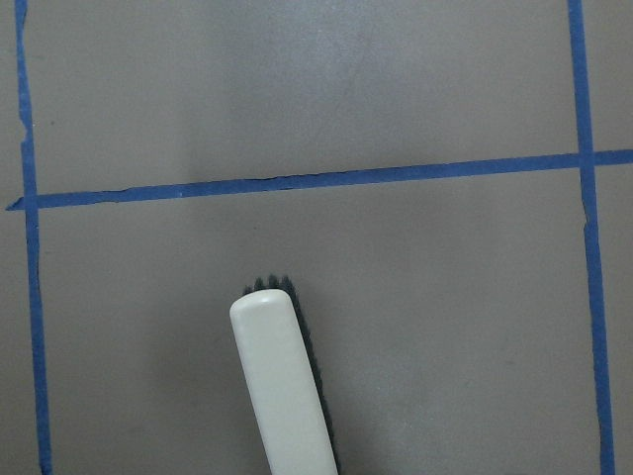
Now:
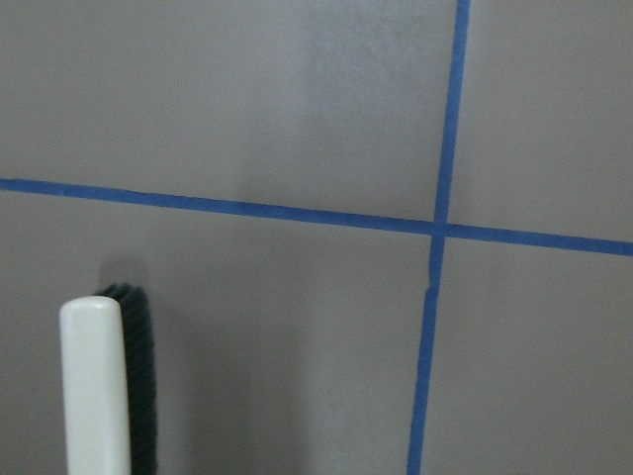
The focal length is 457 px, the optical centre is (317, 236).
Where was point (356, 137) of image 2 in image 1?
[481, 78]
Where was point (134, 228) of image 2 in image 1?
[264, 217]
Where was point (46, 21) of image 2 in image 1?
[128, 17]
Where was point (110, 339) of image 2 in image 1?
[288, 332]
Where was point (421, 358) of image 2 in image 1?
[592, 297]
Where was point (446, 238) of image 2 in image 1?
[596, 168]
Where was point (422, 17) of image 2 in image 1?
out of view
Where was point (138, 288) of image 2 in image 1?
[285, 277]
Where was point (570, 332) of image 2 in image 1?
out of view
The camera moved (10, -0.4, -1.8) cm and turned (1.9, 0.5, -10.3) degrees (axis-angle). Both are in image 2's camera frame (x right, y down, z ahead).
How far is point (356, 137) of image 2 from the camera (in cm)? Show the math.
Match in image 1: (481, 78)
Lens distortion: small
Without the rotation = (481, 78) rotated by (-1.9, -0.5, 10.3) degrees = (499, 126)
Disparity in x = 499 - 356 = 143 px
Pixels from centre = 499 - 317 = 182 px
Depth = (focal length * move right - pixels from centre * move ahead) / disparity = (457 * 10 - 182 * (-1.8)) / 143 = (4570 - (-327.6)) / 143 = 4897.6 / 143 = 34.2 cm
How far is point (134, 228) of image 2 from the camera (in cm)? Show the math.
Match in image 1: (264, 217)
Lens distortion: small
Without the rotation = (264, 217) rotated by (-1.9, -0.5, 10.3) degrees = (263, 223)
Disparity in x = 263 - 134 = 129 px
Pixels from centre = 263 - 317 = -54 px
Depth = (focal length * move right - pixels from centre * move ahead) / disparity = (457 * 10 - (-54) * (-1.8)) / 129 = (4570 - 97.2) / 129 = 4472.8 / 129 = 34.7 cm
